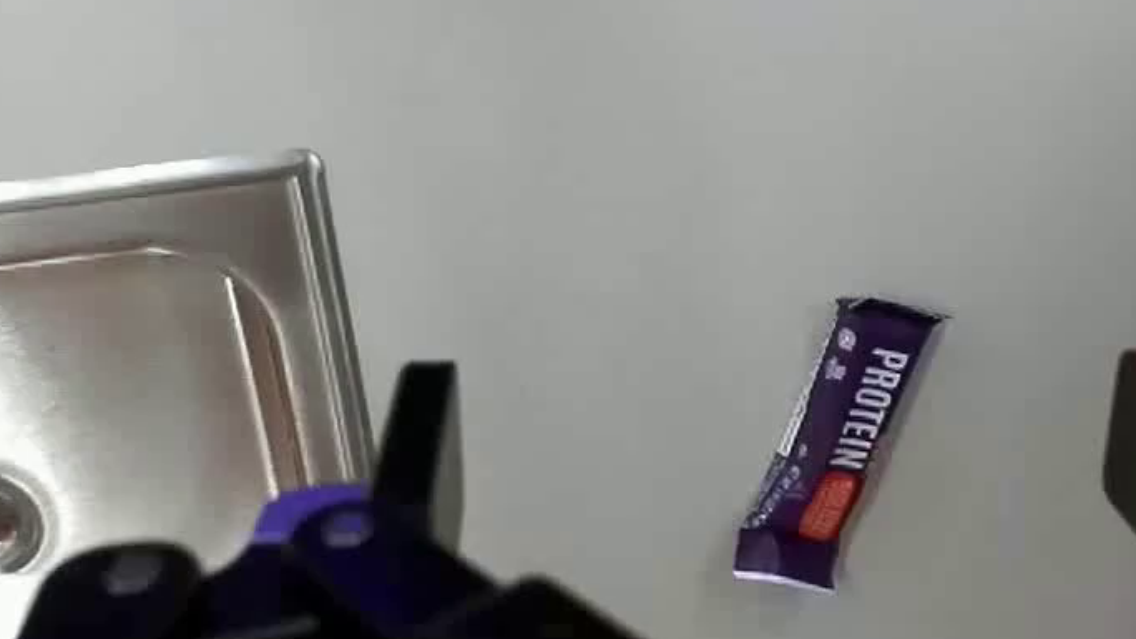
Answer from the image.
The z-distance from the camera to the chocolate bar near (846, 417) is 52 cm.
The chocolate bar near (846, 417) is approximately 4 cm in width.
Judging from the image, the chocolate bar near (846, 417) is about 14 cm long.
